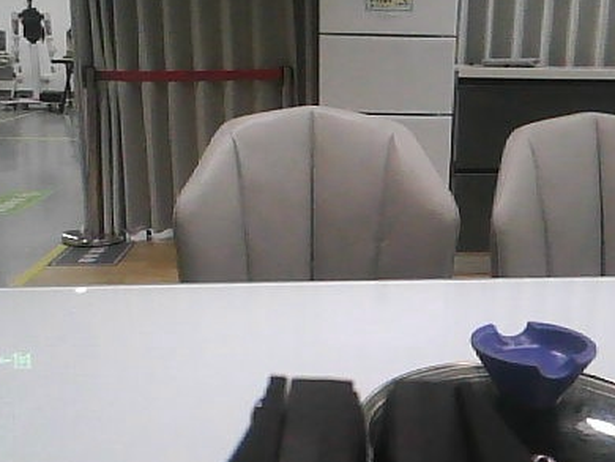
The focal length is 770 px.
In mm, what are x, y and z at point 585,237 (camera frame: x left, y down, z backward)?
(-496, 11, -1344)

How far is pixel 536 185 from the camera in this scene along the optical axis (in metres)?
1.310

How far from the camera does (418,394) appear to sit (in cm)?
10.8

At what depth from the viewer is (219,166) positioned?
1.294 m

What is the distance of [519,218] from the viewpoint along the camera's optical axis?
125.8 cm

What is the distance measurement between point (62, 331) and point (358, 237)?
671mm

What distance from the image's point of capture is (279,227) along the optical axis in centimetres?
134.8

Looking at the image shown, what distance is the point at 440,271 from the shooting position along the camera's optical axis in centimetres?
126.7

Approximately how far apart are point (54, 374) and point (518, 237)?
0.814m

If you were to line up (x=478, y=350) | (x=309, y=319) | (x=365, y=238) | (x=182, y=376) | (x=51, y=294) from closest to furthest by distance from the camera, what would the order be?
(x=478, y=350)
(x=182, y=376)
(x=309, y=319)
(x=51, y=294)
(x=365, y=238)

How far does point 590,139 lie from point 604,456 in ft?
3.648

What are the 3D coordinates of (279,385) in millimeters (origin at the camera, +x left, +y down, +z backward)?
(4, 22, -110)

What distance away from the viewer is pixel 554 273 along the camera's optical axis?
4.370ft

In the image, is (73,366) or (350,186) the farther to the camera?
(350,186)

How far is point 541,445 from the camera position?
348mm

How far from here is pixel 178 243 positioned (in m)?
1.252

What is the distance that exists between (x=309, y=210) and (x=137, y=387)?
2.495 feet

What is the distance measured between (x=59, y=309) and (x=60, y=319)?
0.028m

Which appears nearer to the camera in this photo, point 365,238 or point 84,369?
point 84,369

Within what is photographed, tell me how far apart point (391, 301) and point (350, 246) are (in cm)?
51.4

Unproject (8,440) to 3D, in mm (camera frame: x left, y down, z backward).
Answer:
(206, 146, -560)

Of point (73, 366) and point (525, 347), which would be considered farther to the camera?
point (73, 366)

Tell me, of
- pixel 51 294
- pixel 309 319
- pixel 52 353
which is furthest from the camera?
pixel 51 294
